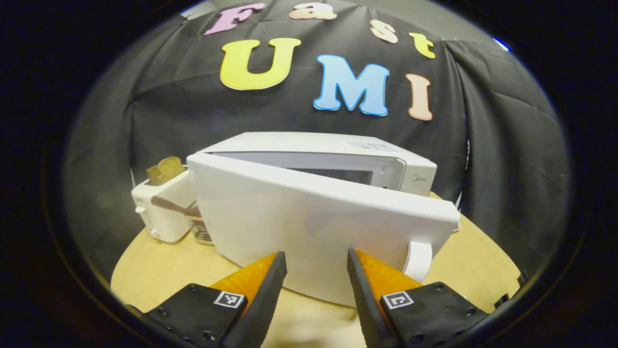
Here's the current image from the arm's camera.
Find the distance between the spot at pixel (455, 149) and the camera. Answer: The depth is 30.6 inches.
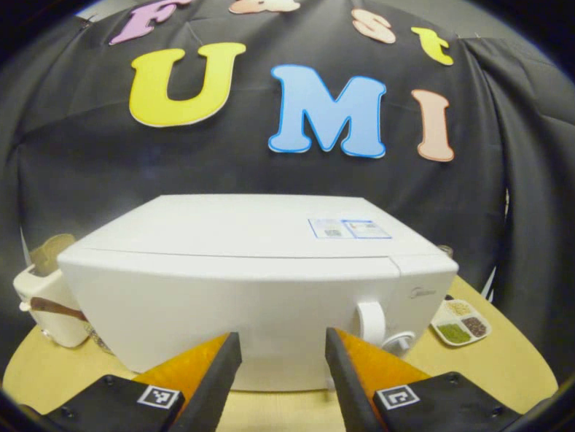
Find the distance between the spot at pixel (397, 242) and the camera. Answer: The depth is 9.6 inches.
